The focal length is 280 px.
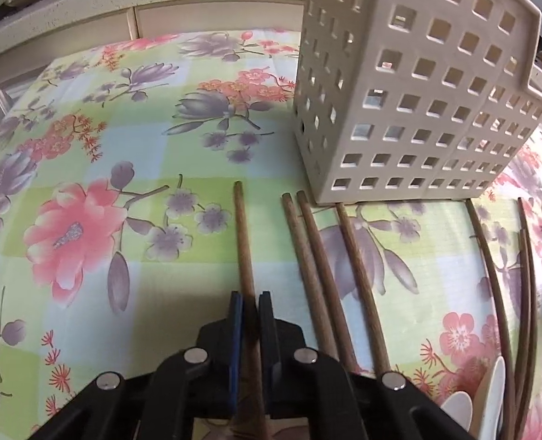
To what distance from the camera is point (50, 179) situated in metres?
0.16

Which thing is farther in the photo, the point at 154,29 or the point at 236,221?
the point at 154,29

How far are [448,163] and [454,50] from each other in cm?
7.8

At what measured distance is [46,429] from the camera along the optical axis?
0.04m

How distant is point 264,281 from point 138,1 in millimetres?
353

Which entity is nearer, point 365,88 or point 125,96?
point 365,88

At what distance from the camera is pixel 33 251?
0.13m

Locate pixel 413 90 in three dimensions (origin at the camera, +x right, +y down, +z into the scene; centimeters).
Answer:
(5.9, -5.3, 9.7)

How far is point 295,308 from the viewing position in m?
0.13

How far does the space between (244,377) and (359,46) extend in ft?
0.46

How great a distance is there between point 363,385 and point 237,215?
4.41 inches

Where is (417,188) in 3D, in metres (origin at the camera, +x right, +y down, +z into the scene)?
(0.090, -0.020, 0.158)

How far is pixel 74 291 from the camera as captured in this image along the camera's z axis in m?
0.12

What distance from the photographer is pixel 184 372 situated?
6.6cm

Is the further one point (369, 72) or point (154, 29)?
point (154, 29)

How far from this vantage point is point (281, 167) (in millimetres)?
181

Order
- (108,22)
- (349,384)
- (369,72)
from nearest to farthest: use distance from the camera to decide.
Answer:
1. (349,384)
2. (369,72)
3. (108,22)

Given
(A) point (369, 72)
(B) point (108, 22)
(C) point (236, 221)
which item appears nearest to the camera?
(A) point (369, 72)

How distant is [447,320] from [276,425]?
4.27 inches

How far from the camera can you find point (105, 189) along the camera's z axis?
0.16 m

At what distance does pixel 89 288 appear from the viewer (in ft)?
0.41

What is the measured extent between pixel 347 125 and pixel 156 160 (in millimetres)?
126

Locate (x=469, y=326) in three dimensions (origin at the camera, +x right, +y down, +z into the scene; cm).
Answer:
(12.0, 6.2, 13.1)
